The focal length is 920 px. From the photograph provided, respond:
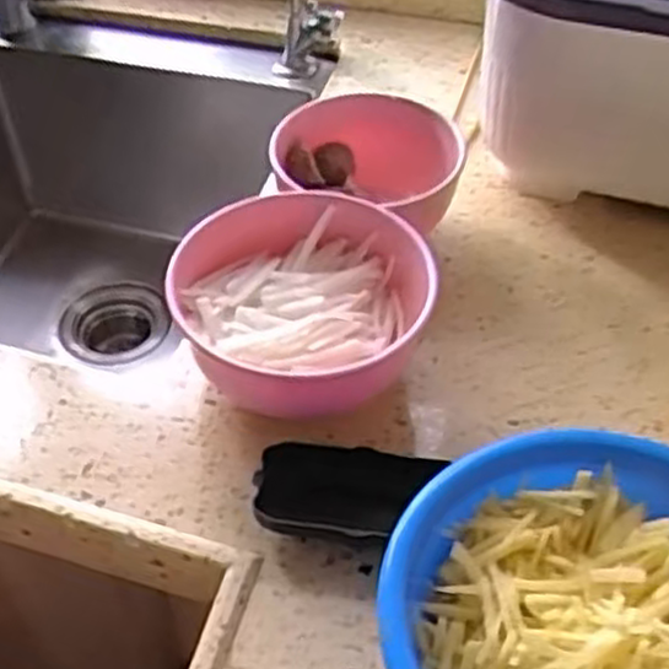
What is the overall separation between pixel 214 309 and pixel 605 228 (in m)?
0.298

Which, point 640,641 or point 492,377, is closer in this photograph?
point 640,641

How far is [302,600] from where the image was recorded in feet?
1.551

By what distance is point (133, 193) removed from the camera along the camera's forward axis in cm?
97.7

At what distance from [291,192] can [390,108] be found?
0.119 meters

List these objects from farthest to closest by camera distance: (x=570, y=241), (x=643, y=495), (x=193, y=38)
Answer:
(x=193, y=38) → (x=570, y=241) → (x=643, y=495)

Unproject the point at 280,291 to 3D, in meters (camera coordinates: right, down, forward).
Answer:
(-0.033, -0.026, 0.559)

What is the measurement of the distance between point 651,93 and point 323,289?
0.233m

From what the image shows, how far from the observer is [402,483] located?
0.503 m

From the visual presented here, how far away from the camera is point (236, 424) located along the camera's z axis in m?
0.553

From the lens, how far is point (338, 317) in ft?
1.804

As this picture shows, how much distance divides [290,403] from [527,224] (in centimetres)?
26.8

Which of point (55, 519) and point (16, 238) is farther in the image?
point (16, 238)

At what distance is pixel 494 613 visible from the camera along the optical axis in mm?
420

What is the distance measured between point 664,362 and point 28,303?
0.640 meters

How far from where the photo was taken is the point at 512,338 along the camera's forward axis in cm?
60.6

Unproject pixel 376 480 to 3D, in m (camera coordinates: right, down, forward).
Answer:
(0.022, 0.080, 0.504)

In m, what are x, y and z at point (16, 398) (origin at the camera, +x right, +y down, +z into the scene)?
(-0.201, 0.040, 0.565)

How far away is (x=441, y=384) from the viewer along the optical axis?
578 millimetres

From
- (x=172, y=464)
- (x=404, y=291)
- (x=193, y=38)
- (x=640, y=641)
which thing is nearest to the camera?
(x=640, y=641)

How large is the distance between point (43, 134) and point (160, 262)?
180mm

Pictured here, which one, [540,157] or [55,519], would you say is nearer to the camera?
[55,519]

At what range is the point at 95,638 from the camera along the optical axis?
698 mm
